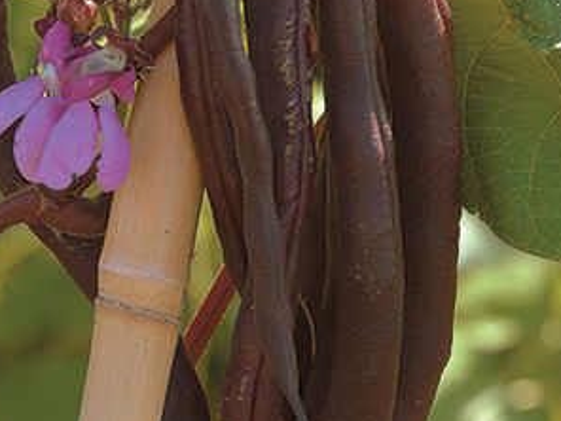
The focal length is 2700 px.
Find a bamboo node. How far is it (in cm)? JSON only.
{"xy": [139, 310], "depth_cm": 49.2}
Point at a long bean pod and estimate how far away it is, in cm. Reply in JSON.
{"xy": [292, 184], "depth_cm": 46.9}
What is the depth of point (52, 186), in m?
0.478
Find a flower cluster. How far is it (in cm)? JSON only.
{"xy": [69, 84], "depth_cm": 48.2}
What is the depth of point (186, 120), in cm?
48.0
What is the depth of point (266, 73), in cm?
46.9
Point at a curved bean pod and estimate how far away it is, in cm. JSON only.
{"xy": [408, 110], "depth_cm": 48.6}
